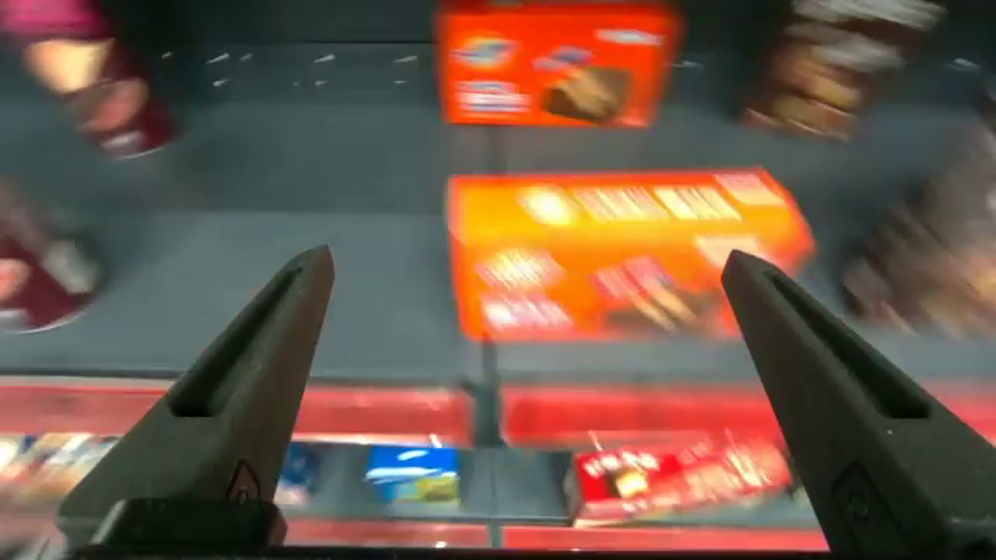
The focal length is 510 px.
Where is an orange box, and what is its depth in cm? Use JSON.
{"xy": [548, 63], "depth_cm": 44.0}
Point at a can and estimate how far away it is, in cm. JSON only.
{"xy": [81, 63], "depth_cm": 36.6}
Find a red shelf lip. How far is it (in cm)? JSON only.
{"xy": [95, 405], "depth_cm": 33.0}
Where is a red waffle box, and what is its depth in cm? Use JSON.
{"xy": [634, 483], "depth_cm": 56.7}
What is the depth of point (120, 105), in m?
0.40
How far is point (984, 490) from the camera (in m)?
0.06
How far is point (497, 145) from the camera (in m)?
0.46
